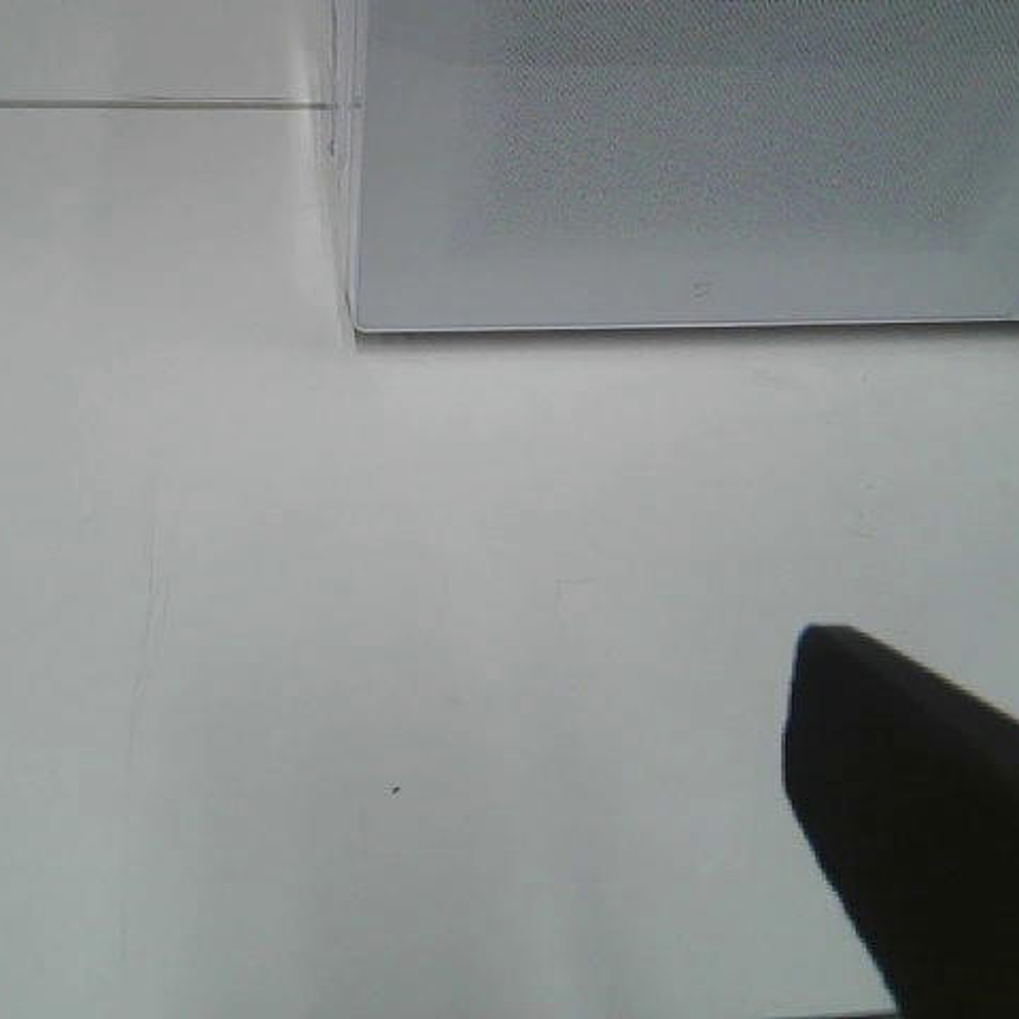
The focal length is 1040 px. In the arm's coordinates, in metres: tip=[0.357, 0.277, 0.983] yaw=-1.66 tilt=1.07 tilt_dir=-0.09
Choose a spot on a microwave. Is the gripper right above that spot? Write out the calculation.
Microwave: at (557, 164)
Where the gripper would land: below the image
Offset right in the image ≈ 0.084 m
Offset up in the image ≈ 0.345 m
Image right, in the arm's axes = (cos(yaw), sin(yaw)) = (cos(-1.66), sin(-1.66)) = (-0.089, -0.996)
Image up, in the arm's axes = (-sin(yaw), cos(yaw)) = (0.996, -0.089)
Move = offset right × image right + offset up × image up = 0.084 × (-0.089, -0.996) + 0.345 × (0.996, -0.089) = (0.336, -0.114) m
New position = tip + move = (0.357, 0.277) + (0.336, -0.114) = (0.693, 0.163) m
Distance to move = √(0.336² + (-0.114)²) = 0.355 m
Lined up (within 0.02 m)? 0.355 ≥ 0.02, so no
